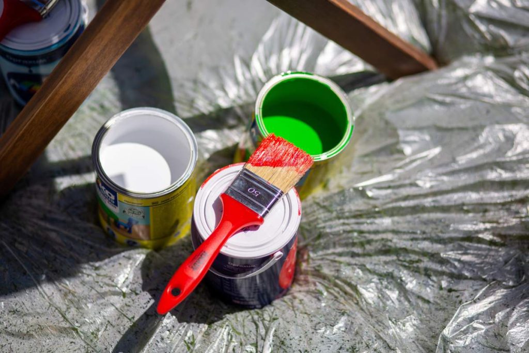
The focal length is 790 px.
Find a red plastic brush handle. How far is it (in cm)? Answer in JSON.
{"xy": [206, 252], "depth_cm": 74.3}
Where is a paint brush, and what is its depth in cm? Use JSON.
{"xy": [240, 210], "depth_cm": 77.6}
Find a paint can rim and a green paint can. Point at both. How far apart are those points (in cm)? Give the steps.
Paint can rim: pixel (157, 114), depth ≈ 89.3 cm
Green paint can: pixel (303, 123), depth ≈ 98.1 cm
Offset across the image ≈ 17.0 cm
Depth offset = 98.1 − 89.3 = 8.8 cm
Straight-line distance = √(offset across the image² + depth offset²) = √(17.0² + 8.8²) = 19.1 cm
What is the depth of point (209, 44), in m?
1.08
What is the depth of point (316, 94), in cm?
97.0
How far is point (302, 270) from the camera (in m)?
0.94
